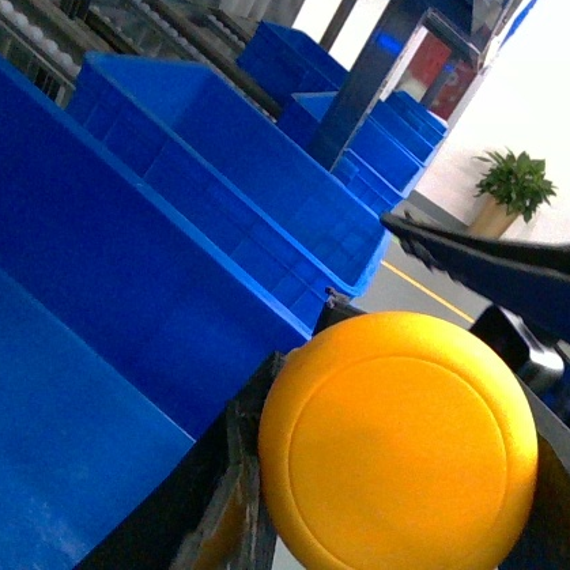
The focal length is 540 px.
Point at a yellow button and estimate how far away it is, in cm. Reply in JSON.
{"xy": [397, 441], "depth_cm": 7.1}
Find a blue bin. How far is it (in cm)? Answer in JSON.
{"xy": [298, 199], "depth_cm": 87.6}
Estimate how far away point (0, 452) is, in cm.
40.0
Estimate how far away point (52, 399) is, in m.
0.45
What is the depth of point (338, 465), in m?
0.07
